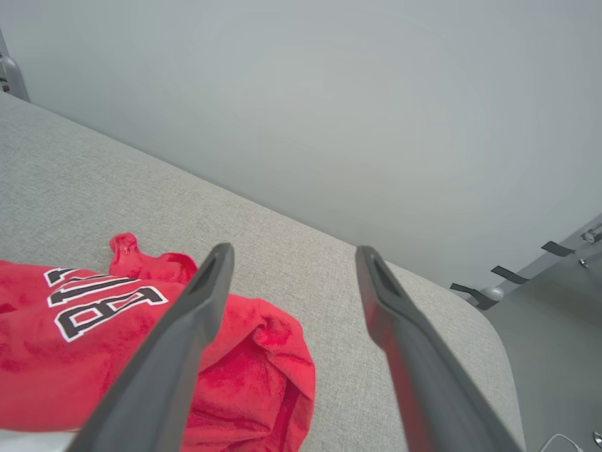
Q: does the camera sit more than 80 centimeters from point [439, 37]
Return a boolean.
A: False
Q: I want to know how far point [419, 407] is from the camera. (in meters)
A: 0.06 meters
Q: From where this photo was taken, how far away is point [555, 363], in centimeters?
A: 93 centimeters
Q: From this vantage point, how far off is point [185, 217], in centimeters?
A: 35 centimeters
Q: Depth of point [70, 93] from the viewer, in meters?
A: 0.65 meters
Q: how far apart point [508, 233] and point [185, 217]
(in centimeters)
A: 53 centimeters
